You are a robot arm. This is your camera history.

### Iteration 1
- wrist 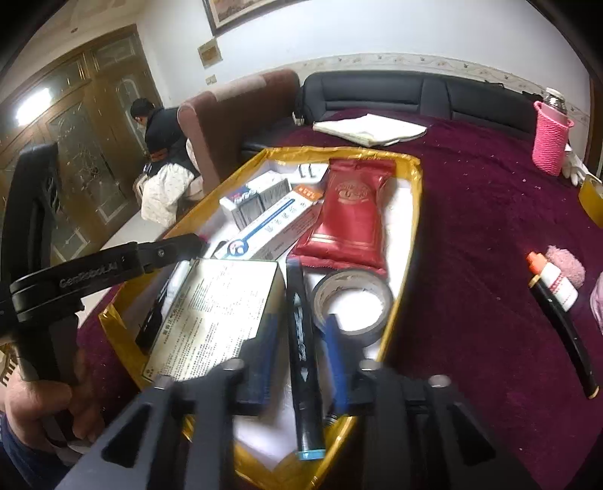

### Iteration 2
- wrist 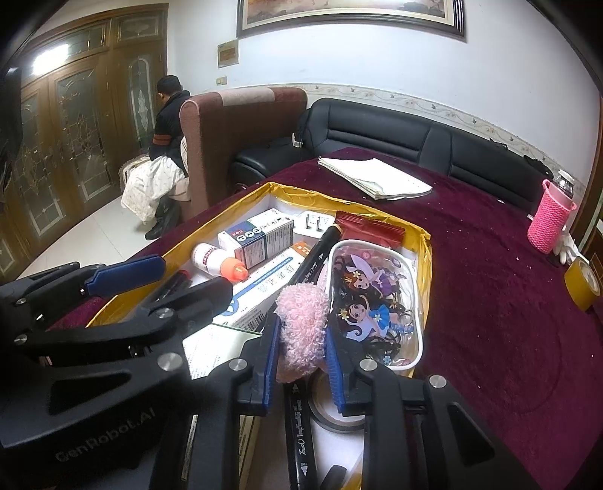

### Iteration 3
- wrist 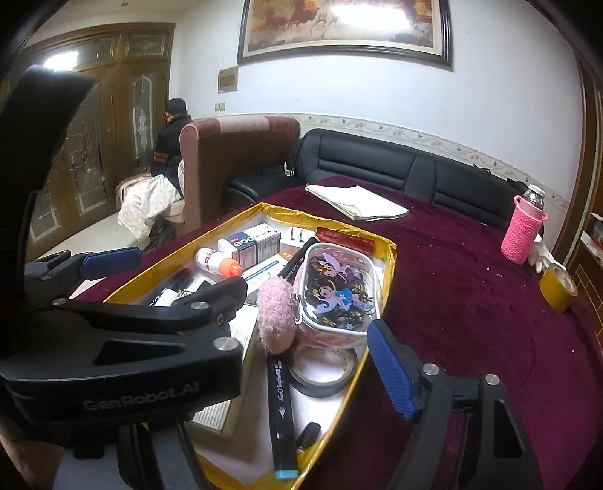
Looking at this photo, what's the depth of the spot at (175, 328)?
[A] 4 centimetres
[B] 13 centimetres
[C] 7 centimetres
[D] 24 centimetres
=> C
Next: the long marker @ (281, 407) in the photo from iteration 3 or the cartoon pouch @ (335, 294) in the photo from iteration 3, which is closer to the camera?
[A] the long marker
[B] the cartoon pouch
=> A
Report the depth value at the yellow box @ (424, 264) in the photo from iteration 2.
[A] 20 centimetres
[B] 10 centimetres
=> A
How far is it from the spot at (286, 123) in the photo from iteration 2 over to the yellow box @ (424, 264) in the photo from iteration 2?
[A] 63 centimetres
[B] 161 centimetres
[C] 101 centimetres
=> B
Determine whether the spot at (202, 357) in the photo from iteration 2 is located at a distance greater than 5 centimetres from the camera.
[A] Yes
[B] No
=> A
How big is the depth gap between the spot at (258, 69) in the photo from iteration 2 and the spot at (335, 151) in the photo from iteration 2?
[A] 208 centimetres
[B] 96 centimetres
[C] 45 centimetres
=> B
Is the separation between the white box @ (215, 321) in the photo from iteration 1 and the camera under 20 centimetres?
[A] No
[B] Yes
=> B
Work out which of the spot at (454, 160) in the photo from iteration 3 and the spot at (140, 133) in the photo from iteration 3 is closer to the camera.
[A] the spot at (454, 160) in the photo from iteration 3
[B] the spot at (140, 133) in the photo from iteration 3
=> A
